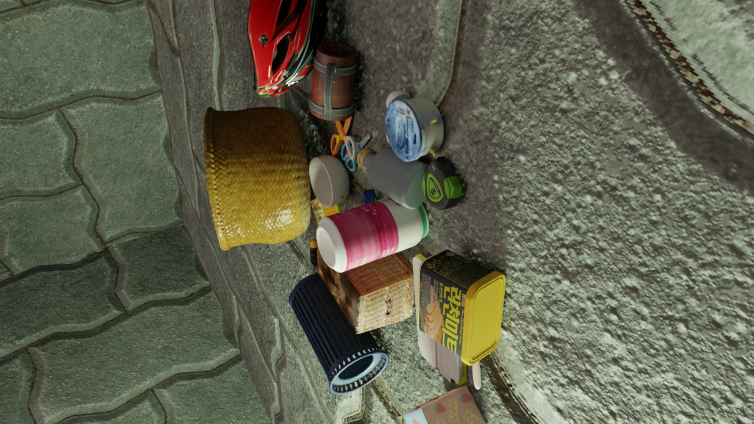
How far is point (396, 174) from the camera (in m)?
0.833
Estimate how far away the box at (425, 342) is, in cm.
90.2
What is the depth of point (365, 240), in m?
0.807
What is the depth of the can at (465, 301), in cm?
76.1
